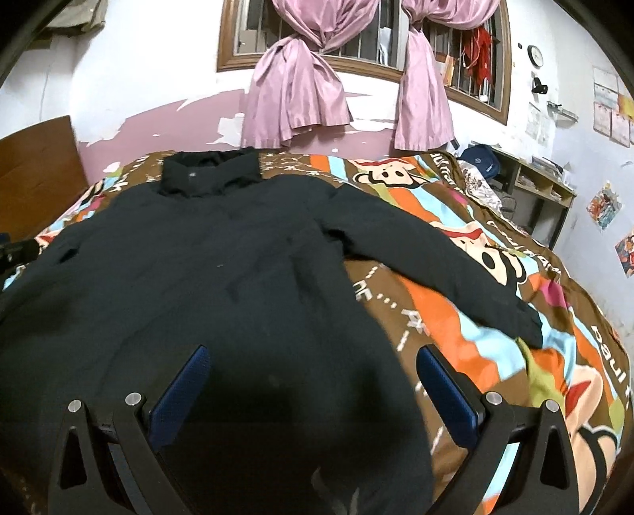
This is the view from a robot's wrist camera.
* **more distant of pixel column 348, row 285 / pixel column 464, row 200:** Pixel column 464, row 200.
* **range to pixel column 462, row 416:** 0.059 meters.
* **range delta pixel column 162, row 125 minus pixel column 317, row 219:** 0.526 meters.
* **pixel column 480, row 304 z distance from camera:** 0.290 meters.
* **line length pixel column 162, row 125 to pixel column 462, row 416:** 1.348 meters.
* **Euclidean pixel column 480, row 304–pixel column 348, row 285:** 0.219 meters.
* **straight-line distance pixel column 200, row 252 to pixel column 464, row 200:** 0.861 meters.
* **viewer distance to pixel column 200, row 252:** 0.329 meters.
